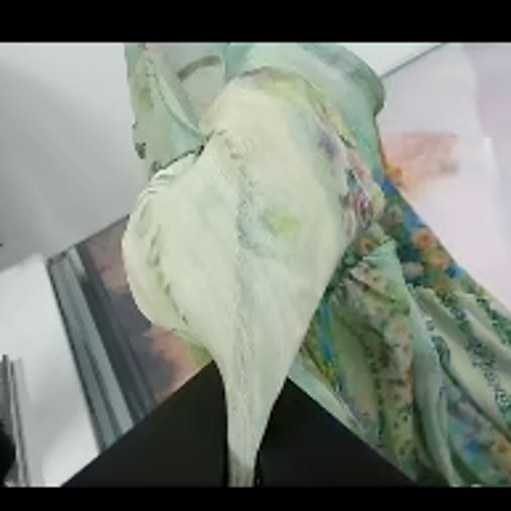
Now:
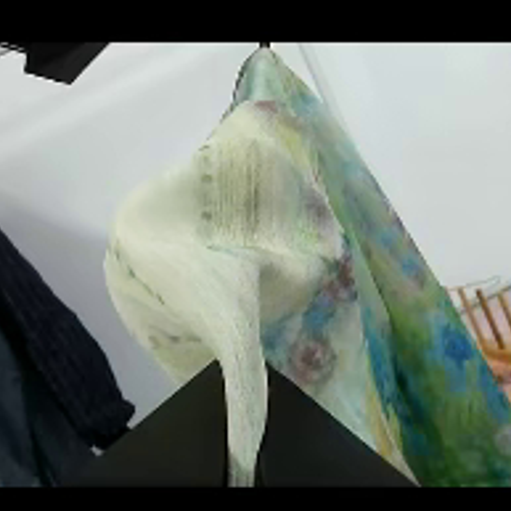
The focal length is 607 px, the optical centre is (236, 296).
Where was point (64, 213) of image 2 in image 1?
out of view
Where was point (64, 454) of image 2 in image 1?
out of view
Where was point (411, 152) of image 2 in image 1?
out of view
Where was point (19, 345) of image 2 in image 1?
out of view
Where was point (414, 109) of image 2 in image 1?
out of view
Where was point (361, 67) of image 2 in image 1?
out of view
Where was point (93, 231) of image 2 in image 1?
out of view
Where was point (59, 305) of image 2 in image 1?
out of view
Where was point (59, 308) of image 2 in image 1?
out of view
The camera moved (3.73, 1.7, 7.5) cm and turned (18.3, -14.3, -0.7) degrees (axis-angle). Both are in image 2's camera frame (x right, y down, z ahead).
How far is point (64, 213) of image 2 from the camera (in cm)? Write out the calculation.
In image 1: out of view, so can't triangulate
Depth by eye ≈ 100.8 cm
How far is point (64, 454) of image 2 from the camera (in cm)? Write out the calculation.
In image 1: out of view, so can't triangulate
Depth by eye ≈ 106.5 cm
